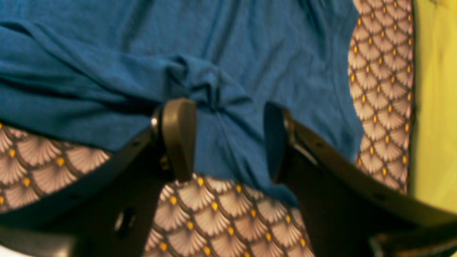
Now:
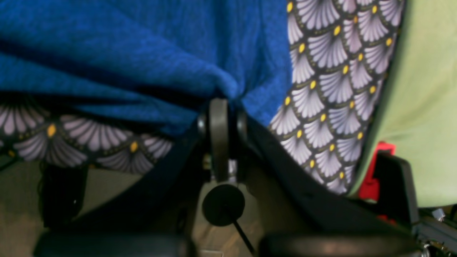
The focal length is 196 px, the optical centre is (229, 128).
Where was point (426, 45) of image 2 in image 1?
[432, 183]
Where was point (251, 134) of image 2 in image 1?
on the gripper
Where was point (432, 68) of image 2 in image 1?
[444, 197]
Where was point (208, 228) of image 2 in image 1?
out of view
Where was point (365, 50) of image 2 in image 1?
hidden
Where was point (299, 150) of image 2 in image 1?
out of view
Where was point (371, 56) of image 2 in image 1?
hidden
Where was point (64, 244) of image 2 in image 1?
on the gripper
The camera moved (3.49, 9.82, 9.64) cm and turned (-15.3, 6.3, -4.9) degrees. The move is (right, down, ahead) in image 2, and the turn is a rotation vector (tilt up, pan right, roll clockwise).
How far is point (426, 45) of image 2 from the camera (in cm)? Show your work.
In image 1: (432, 183)
Lens distortion: too large to triangulate
Depth ≈ 18.2 cm
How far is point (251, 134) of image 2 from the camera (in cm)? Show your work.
In image 1: it moves with the camera, so can't triangulate
Depth ≈ 8.8 cm
